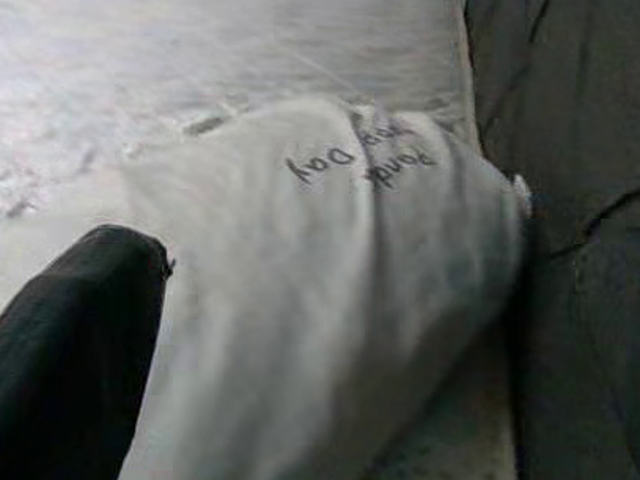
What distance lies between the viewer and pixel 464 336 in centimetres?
47.5

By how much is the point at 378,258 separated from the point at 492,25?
1.853 ft

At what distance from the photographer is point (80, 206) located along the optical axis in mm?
435

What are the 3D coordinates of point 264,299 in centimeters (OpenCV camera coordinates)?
(-3.2, 3.4, 37.5)

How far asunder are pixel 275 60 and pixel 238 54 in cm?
6.4

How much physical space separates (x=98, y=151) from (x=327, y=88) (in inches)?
13.53

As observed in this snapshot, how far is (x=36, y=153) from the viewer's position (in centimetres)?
76.9

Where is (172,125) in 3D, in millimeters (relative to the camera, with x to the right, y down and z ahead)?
(-194, -151, 839)

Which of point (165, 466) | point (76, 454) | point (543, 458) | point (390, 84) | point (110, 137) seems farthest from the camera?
point (390, 84)

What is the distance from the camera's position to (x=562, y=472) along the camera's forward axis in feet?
1.238

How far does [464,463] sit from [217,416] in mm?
223

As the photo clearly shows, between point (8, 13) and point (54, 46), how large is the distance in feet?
0.563

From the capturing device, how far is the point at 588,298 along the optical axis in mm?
103

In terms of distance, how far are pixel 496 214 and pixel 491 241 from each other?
0.094 ft

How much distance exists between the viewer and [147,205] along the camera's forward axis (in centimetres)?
42.1

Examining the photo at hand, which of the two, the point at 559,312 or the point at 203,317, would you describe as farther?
the point at 559,312

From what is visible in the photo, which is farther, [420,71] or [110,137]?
[420,71]

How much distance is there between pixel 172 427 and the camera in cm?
31.9

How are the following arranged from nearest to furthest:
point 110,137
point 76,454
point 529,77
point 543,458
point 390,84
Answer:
point 76,454
point 543,458
point 529,77
point 110,137
point 390,84

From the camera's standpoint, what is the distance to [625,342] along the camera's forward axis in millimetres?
92

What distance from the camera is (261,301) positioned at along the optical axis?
374 mm

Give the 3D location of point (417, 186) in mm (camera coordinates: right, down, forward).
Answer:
(73, -41, 481)

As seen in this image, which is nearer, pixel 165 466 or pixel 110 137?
pixel 165 466
